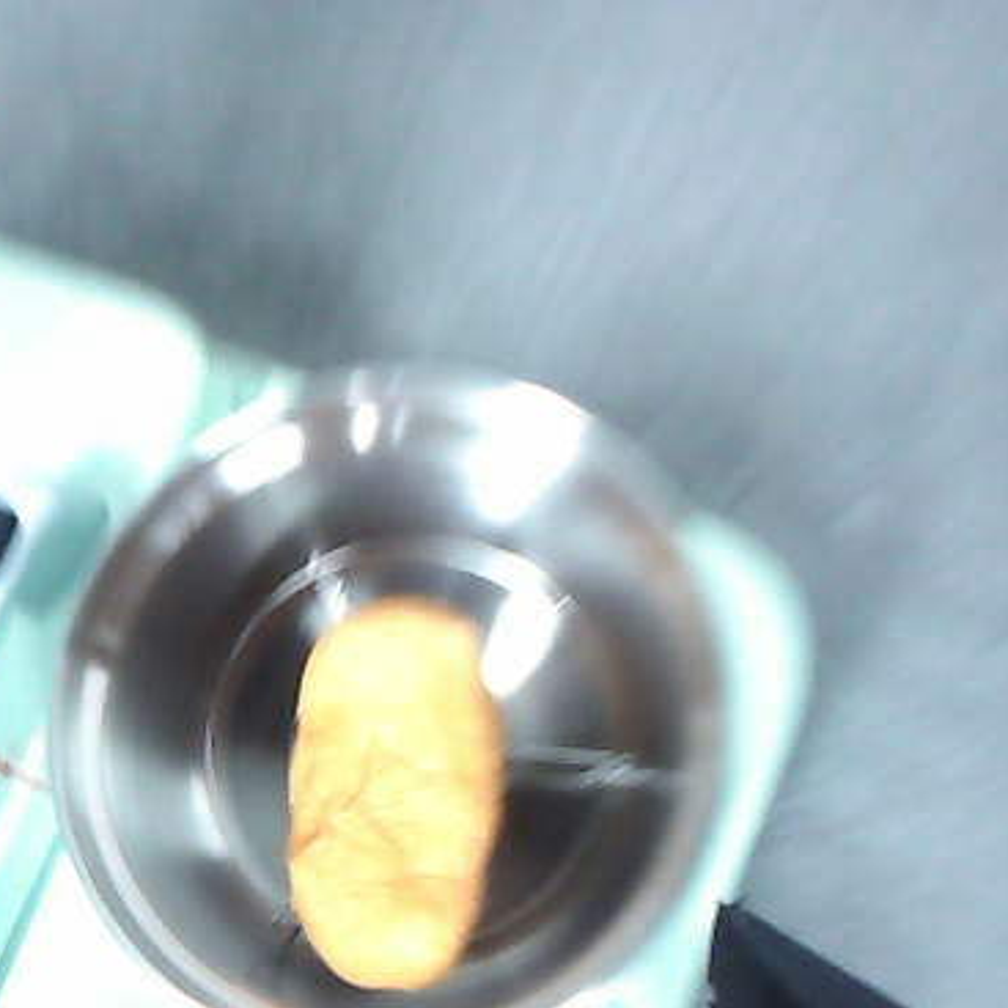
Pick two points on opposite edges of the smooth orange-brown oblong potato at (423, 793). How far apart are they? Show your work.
Actual size ~ 5.0 cm
Opposite edges: (287, 793), (504, 793)
Size in the image = 504 - 287 = 217 px
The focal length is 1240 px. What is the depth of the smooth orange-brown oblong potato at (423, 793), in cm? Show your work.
Distance from the camera = focal length * actual size / size in the image = 1240 * 5.0 / 217 = 28.6 cm
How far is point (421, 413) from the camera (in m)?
0.277
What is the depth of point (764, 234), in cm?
42.8
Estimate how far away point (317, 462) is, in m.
0.281
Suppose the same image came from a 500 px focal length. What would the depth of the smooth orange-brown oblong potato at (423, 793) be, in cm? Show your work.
Distance from the camera = focal length * actual size / size in the image = 500 * 5.0 / 217 = 11.5 cm
